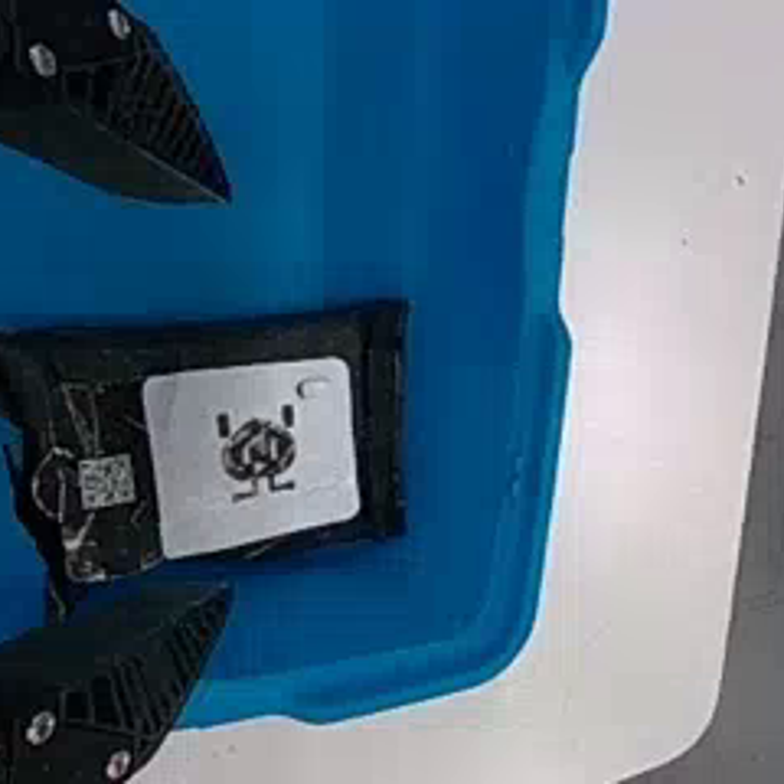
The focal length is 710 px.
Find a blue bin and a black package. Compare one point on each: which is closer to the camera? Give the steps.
Blue bin: pixel (390, 106), depth: about 25.6 cm
Black package: pixel (210, 432), depth: about 21.5 cm
Comparison: 21.5 < 25.6
Answer: black package
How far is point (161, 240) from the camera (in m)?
0.229
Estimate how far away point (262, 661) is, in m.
0.210
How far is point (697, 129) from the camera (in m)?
0.325
